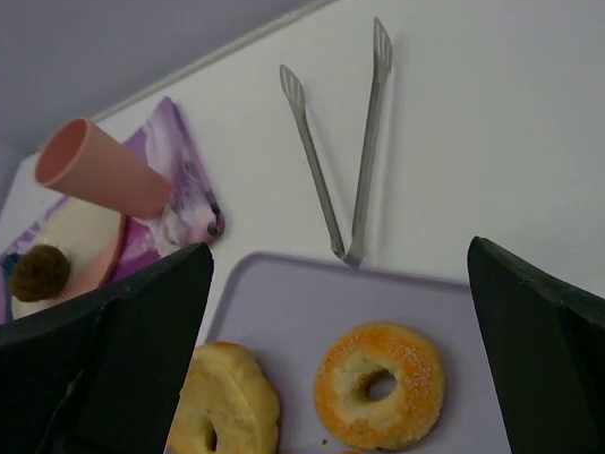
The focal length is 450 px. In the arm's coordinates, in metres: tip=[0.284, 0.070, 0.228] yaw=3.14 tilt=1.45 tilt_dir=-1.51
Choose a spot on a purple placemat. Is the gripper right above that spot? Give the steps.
Purple placemat: pixel (192, 219)
Where the gripper would land: (490, 363)
Offset right in the picture: about -0.293 m
Offset up in the picture: about 0.180 m
Picture right, in the arm's axes = (cos(yaw), sin(yaw)) = (cos(3.14), sin(3.14)) = (-1.000, 0.002)
Picture up, in the arm's axes = (-sin(yaw), cos(yaw)) = (-0.002, -1.000)
Move = offset right * picture right + offset up * picture up = -0.293 * (-1.000, 0.002) + 0.180 * (-0.002, -1.000) = (0.293, -0.181) m
New position = tip + move = (0.284, 0.070) + (0.293, -0.181) = (0.577, -0.111) m
Length of the move = sqrt(0.293^2 + (-0.181)^2) = 0.344 m
Lined up (within 0.02 m)? 0.344 >= 0.02, so no
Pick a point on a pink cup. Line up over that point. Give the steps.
Pink cup: pixel (84, 163)
Where the gripper would land: (490, 363)
Offset right in the picture: about -0.354 m
Offset up in the picture: about 0.213 m
Picture right, in the arm's axes = (cos(yaw), sin(yaw)) = (cos(3.14), sin(3.14)) = (-1.000, 0.002)
Picture up, in the arm's axes = (-sin(yaw), cos(yaw)) = (-0.002, -1.000)
Move = offset right * picture right + offset up * picture up = -0.354 * (-1.000, 0.002) + 0.213 * (-0.002, -1.000) = (0.354, -0.214) m
New position = tip + move = (0.284, 0.070) + (0.354, -0.214) = (0.638, -0.144) m
Length of the move = sqrt(0.354^2 + (-0.214)^2) = 0.414 m
Lined up before moving (within 0.02 m)? 0.414 >= 0.02, so no
